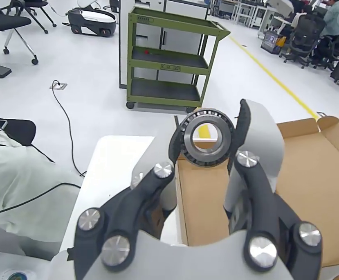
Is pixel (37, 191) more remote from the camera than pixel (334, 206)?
Yes.
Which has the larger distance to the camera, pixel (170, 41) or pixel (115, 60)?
Pixel (115, 60).
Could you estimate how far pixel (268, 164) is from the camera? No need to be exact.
About 9 centimetres.
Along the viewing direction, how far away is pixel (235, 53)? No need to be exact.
About 291 centimetres.
